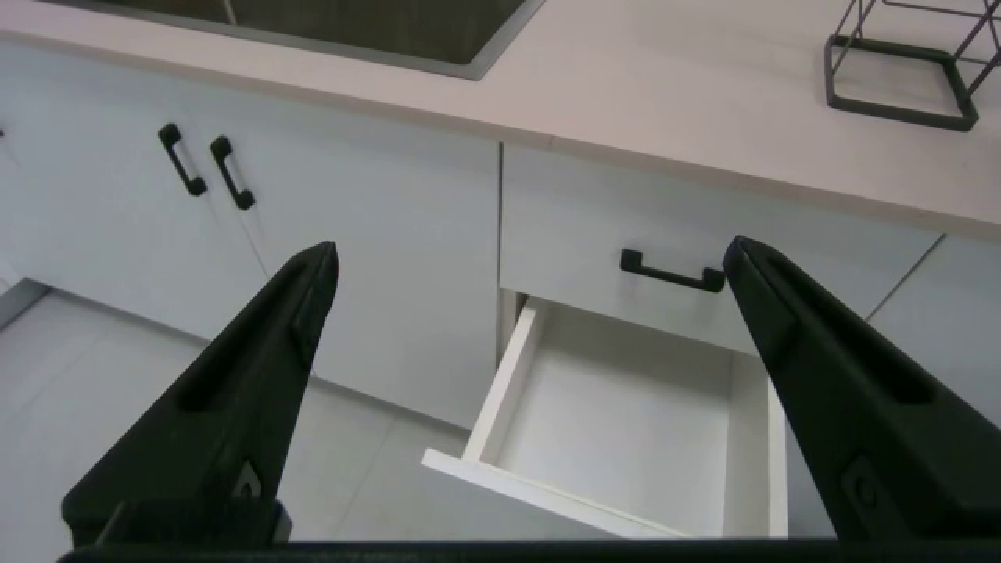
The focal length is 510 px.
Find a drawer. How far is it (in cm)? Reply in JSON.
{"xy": [627, 444], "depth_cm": 68.6}
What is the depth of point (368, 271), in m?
0.69
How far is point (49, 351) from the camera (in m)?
1.11
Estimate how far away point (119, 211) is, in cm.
80.2
